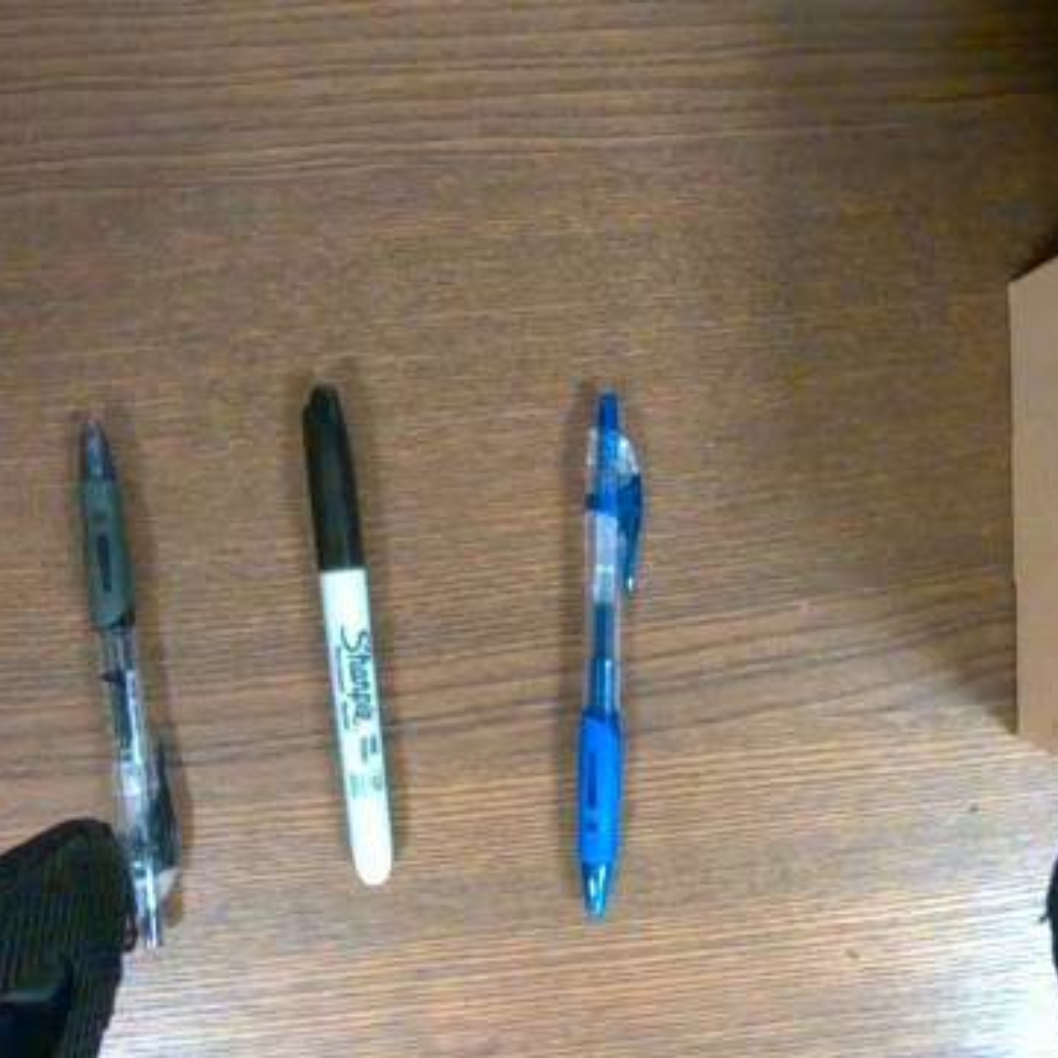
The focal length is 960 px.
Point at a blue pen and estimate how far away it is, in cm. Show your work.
Location: (603, 648)
Edges: (602, 918), (617, 398)
Size in pixels = √((617 − 602)² + (918 − 398)²) = 520 px
Physical size ≈ 14.5 cm
Distance = focal length × physical size ÷ size in pixels = 960 × 14.5 ÷ 520 = 26.8 cm
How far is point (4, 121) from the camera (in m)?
0.267
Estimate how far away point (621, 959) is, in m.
0.270
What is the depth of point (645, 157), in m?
0.275
